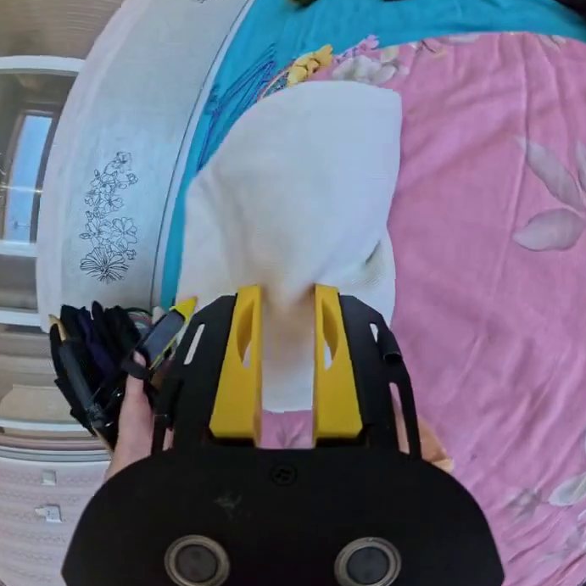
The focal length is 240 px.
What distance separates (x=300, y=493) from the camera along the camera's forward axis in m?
0.04

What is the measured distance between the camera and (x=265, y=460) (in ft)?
0.16

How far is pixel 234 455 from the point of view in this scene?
0.05 m

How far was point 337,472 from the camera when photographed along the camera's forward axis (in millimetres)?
46

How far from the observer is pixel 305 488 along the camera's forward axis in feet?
0.14

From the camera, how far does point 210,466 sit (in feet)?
0.15

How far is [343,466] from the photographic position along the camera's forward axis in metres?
0.05
